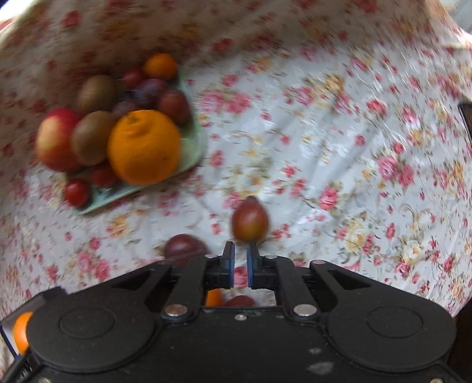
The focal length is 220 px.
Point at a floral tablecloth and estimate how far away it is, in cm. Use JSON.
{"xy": [339, 147], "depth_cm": 20.3}
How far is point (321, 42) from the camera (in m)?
0.22
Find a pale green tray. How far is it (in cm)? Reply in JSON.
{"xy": [191, 138], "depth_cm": 20.5}
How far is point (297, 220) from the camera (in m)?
0.20
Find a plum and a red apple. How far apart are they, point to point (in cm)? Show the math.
Plum: pixel (250, 221), depth ≈ 17.0 cm
Red apple: pixel (56, 141), depth ≈ 15.3 cm
Offset across the image ≈ 20.2 cm
Depth offset = 17.0 - 15.3 = 1.7 cm
Straight-line distance = √(offset across the image² + depth offset²) = √(20.2² + 1.7²) = 20.3 cm
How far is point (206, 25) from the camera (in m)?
0.18
